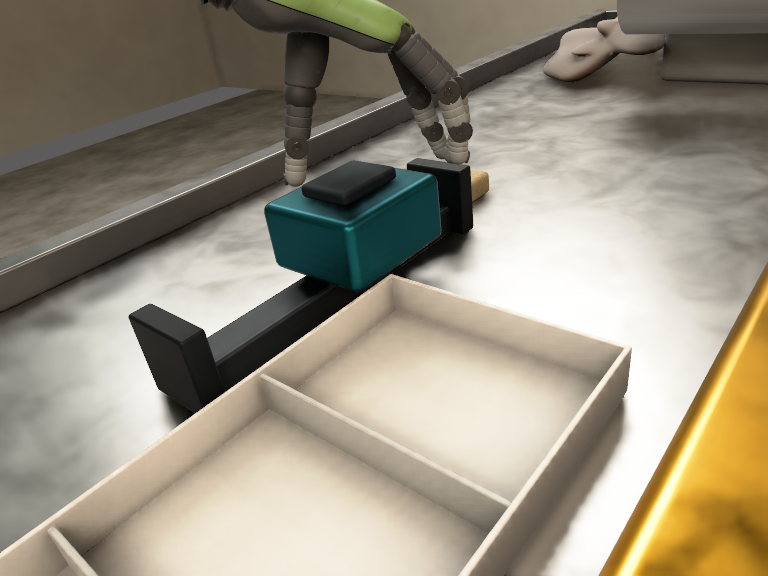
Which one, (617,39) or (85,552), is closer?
(85,552)

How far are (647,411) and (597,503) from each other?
63mm

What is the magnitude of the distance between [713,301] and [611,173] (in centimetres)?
21.5

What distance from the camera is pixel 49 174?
394.2cm

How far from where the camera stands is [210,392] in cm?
31.0

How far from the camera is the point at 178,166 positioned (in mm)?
3734

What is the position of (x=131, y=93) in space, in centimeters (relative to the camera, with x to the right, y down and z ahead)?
(-220.0, -169.4, 517.2)

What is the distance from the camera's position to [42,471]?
0.30 meters

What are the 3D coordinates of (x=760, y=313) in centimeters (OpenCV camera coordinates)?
(16.8, 1.1, 26.5)

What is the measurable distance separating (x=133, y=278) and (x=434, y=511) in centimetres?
33.3

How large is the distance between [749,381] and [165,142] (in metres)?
4.53

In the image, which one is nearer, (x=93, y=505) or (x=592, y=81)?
(x=93, y=505)

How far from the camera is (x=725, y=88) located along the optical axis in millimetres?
715

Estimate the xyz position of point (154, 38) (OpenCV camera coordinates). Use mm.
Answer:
(-2013, -2188, 5207)

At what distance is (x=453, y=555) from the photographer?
9.00 inches

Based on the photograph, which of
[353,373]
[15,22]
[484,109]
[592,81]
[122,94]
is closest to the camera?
[353,373]

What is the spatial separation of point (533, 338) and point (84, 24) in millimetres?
5508

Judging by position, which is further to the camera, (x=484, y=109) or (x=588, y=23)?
(x=588, y=23)

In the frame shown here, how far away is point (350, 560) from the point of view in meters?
0.23

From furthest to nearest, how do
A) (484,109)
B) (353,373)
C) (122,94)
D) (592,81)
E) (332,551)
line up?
1. (122,94)
2. (592,81)
3. (484,109)
4. (353,373)
5. (332,551)

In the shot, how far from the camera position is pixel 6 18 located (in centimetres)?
434.2

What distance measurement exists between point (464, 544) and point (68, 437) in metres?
0.22

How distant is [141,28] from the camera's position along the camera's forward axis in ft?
16.73
